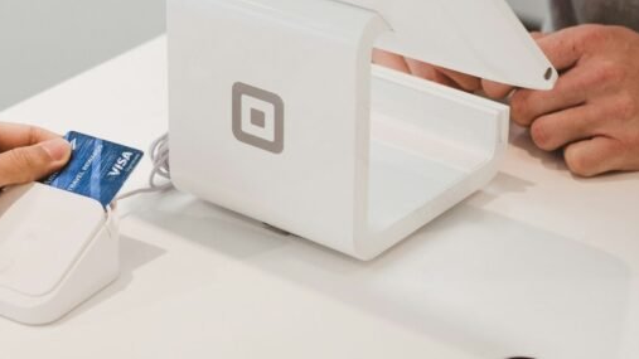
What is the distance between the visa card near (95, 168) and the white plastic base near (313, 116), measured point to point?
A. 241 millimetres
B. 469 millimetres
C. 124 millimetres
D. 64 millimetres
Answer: C
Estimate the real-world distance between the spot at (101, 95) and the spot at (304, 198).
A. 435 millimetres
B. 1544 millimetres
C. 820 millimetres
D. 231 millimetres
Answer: D
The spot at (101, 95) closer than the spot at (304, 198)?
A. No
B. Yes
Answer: A
